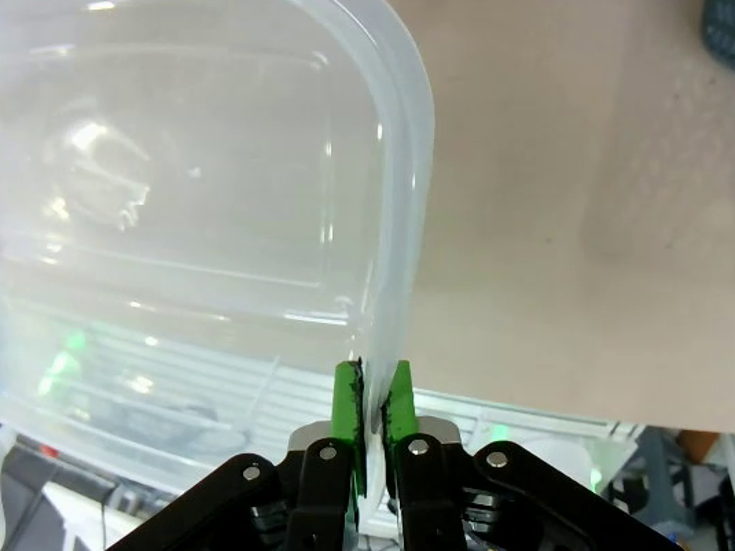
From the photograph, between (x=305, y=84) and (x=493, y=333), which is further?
(x=493, y=333)

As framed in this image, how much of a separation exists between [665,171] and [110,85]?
1.070 feet

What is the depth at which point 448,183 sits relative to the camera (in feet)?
0.981

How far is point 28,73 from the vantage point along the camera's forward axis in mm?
227

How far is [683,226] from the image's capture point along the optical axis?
282 millimetres

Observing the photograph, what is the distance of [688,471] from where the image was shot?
1583 mm

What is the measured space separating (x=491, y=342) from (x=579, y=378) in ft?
0.277

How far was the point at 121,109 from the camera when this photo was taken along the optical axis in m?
0.240

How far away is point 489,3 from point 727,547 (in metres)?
2.711

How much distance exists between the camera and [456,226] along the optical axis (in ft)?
1.032

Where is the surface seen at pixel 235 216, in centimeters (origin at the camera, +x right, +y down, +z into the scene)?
(-7.2, -3.2, 26.4)

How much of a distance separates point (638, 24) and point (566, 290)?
0.599 ft

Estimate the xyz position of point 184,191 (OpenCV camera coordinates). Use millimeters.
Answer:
(-101, -47, 261)

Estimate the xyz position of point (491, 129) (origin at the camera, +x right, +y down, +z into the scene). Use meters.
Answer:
(0.071, -0.084, 0.274)

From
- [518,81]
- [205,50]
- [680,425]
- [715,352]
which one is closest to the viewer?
[205,50]

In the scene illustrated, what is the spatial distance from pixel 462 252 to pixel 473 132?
0.083 meters

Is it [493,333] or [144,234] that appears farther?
[493,333]

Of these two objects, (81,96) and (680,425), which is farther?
(680,425)

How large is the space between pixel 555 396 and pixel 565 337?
0.066 metres

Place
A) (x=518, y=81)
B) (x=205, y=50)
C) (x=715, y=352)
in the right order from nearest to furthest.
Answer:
(x=205, y=50) → (x=518, y=81) → (x=715, y=352)

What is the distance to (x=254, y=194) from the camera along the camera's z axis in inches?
10.08

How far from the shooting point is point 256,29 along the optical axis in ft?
0.684

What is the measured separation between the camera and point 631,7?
21.6 cm
